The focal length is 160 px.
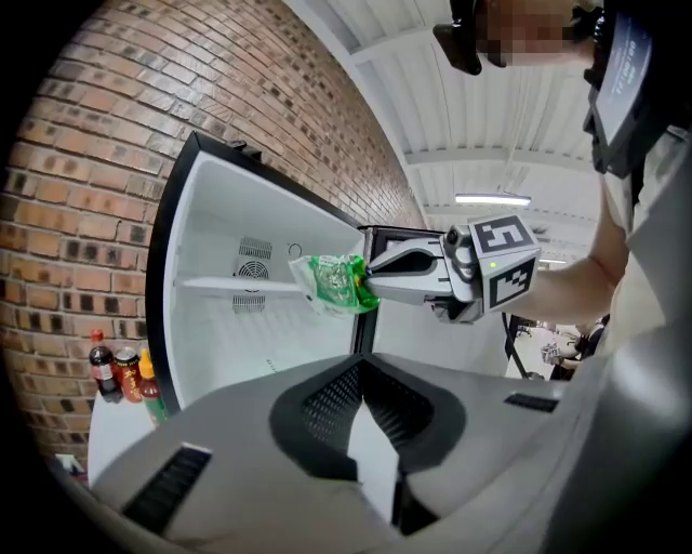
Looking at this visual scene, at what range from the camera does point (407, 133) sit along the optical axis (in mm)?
1484

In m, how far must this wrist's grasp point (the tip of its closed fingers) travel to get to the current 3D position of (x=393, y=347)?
0.306

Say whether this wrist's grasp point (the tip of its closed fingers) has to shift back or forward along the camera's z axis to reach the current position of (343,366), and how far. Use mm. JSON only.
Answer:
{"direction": "back", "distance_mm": 20}

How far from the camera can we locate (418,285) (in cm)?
16.7

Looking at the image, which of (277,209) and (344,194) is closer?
(277,209)

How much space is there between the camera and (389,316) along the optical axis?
38.2 centimetres

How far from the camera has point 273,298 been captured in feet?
1.428

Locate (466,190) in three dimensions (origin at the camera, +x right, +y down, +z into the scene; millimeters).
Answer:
(1843, -1363, 2211)

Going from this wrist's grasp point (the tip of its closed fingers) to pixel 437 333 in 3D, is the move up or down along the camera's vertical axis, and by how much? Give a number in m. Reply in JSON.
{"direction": "down", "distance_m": 0.092}

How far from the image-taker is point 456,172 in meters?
1.873

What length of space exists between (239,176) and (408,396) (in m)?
0.280

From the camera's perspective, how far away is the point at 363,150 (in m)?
0.968

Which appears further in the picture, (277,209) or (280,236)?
(280,236)

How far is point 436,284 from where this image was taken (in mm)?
162

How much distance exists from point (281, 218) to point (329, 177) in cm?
56.6

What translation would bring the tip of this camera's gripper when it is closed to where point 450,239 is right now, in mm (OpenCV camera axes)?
(103, -93, 62)

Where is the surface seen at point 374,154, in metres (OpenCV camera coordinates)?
(0.152, -0.927, 1.094)

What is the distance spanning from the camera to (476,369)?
306 mm

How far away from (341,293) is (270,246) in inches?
13.28

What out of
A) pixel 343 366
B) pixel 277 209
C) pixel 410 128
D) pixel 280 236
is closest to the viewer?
pixel 343 366

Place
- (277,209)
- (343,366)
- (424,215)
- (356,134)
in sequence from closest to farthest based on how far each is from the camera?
(343,366), (277,209), (356,134), (424,215)

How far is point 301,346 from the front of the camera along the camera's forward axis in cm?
49.3

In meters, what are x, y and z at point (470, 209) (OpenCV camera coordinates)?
(2.222, -1.229, 2.619)

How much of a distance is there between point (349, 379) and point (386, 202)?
58.58 inches

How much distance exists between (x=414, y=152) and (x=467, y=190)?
118.9 centimetres

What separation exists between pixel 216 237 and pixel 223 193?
0.147 m

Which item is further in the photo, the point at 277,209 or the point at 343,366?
the point at 277,209
